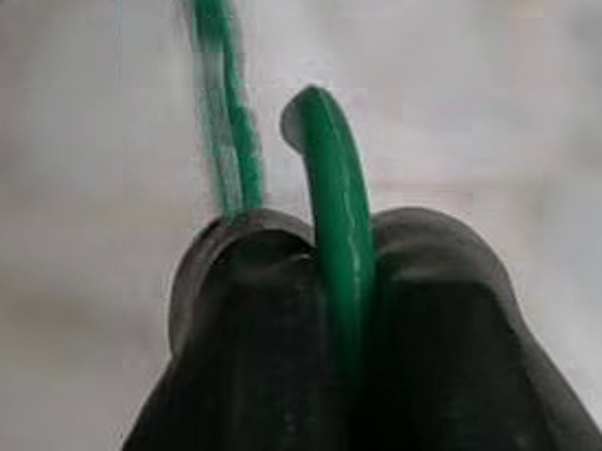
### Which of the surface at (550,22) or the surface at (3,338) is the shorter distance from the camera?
The surface at (3,338).

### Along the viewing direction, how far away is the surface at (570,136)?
841 millimeters.

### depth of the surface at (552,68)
865 millimeters.

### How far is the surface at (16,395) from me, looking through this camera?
757 millimeters.

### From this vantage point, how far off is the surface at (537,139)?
838 millimeters.

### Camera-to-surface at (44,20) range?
866 millimeters.

